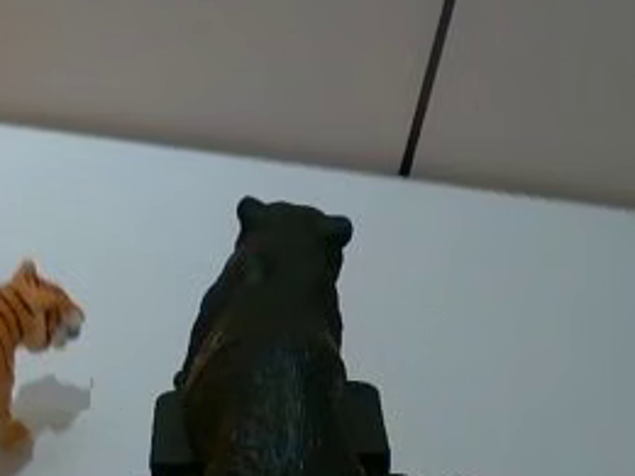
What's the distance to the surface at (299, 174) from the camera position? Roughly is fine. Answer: 41 cm or so.
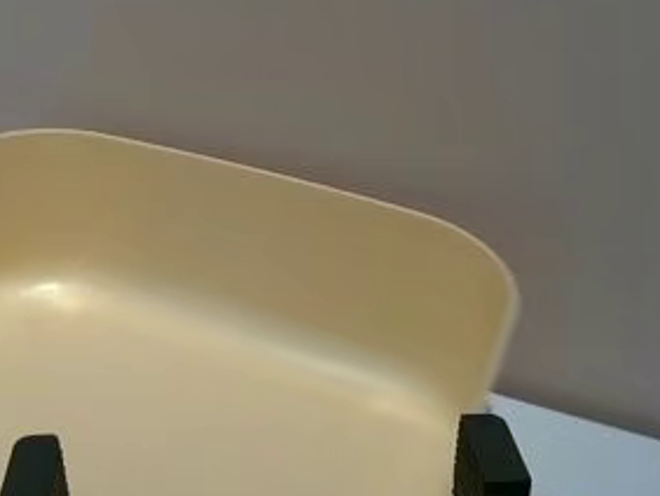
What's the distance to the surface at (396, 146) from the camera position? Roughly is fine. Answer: 37 cm or so.
